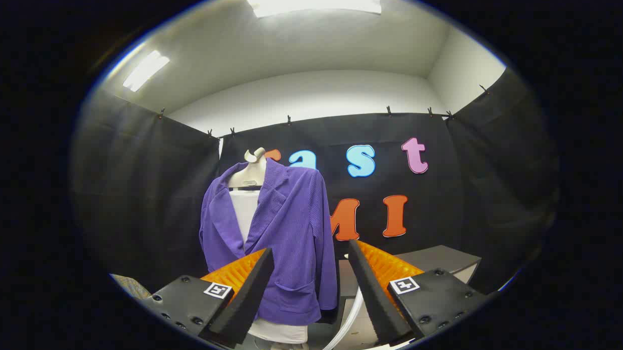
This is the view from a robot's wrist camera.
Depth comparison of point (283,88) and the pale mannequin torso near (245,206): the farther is point (283,88).
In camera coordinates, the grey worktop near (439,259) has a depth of 42.1 cm.
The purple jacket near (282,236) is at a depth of 39.7 cm.
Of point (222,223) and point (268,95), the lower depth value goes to point (222,223).
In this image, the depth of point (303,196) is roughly 43.3 cm.
